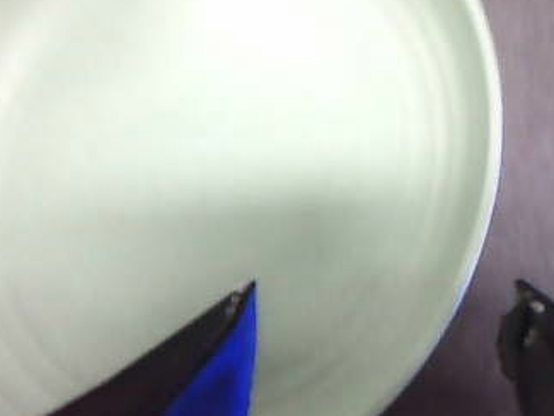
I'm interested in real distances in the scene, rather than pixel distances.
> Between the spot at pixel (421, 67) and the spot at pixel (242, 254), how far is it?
~0.081 m
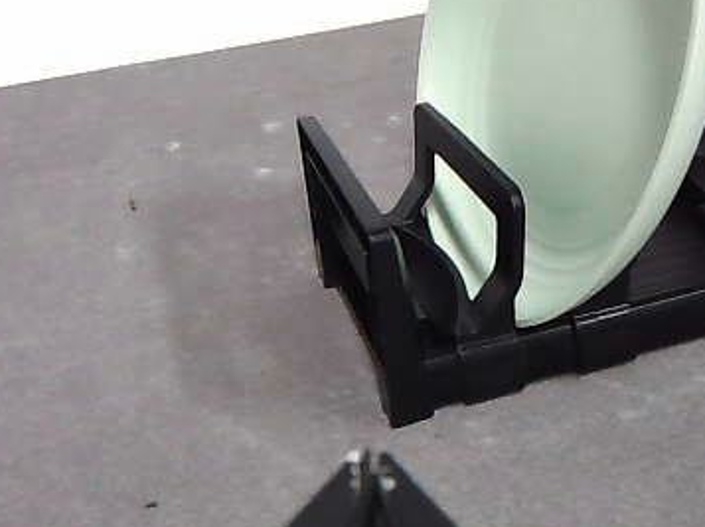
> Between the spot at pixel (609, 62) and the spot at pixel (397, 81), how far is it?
~0.339 m
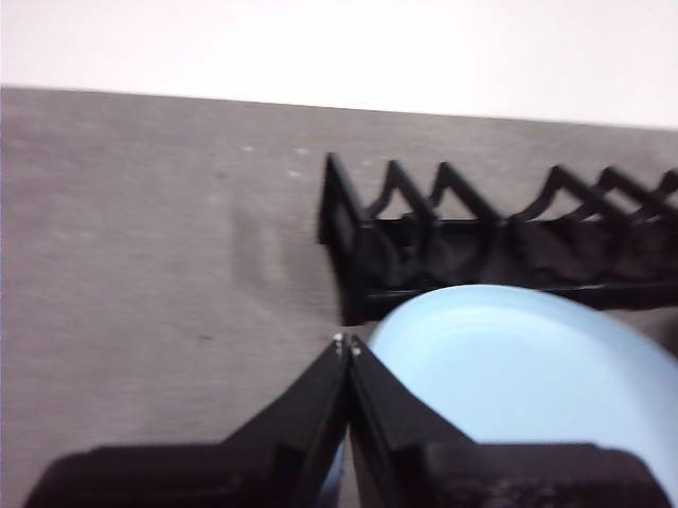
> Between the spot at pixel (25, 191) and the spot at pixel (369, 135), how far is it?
~0.424 m
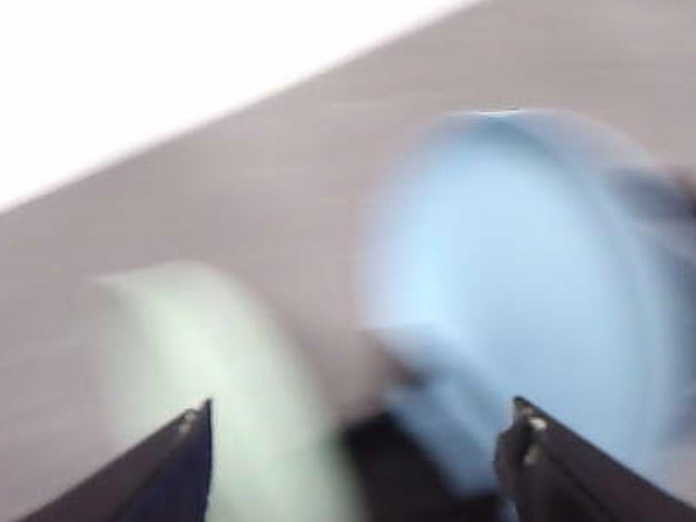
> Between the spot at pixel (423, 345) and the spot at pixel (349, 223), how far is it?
~0.189 m
